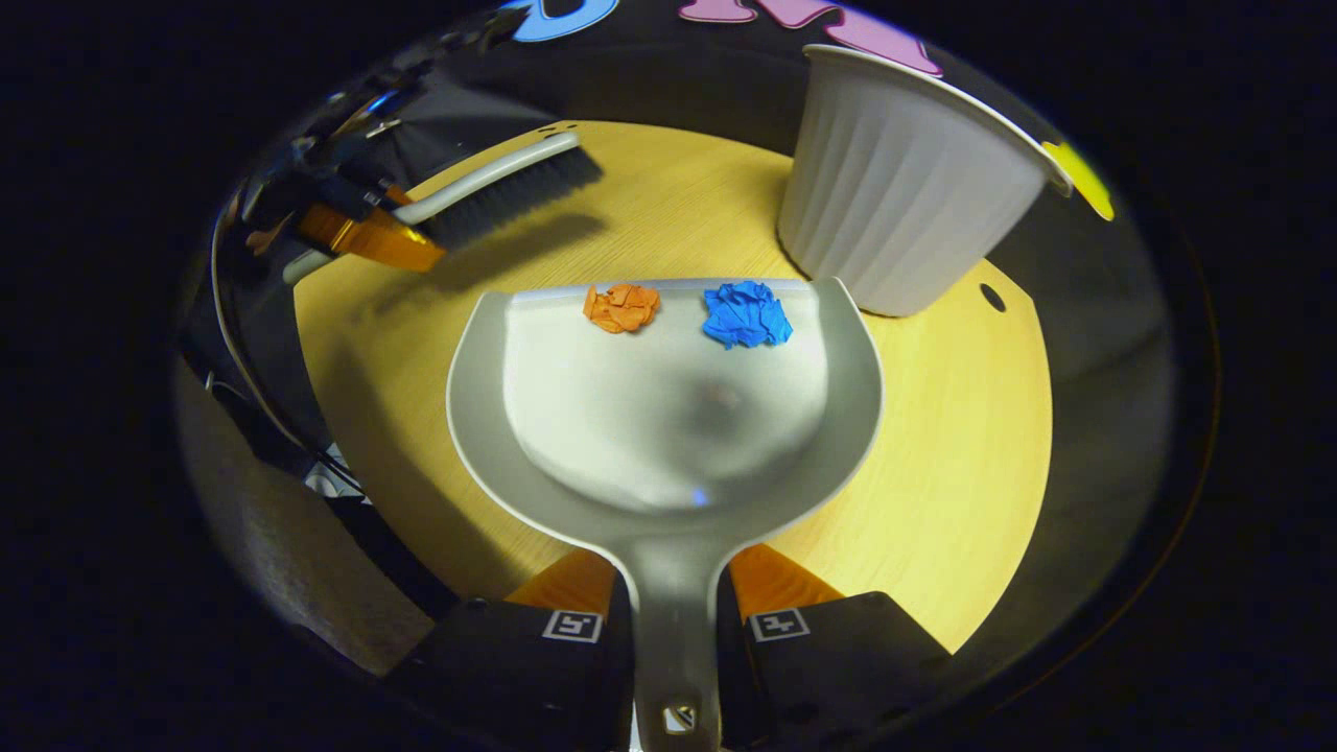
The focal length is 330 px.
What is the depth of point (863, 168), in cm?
13.5
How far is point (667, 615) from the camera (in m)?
0.082
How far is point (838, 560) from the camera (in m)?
0.159
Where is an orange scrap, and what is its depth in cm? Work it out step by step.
Location: (624, 309)
Opposite edges: (583, 308), (658, 308)
Size in the image = 658 - 583 = 75 px
True size: about 4.4 cm
Distance = focal length * true size / size in the image = 330 * 4.4 / 75 = 19.4 cm
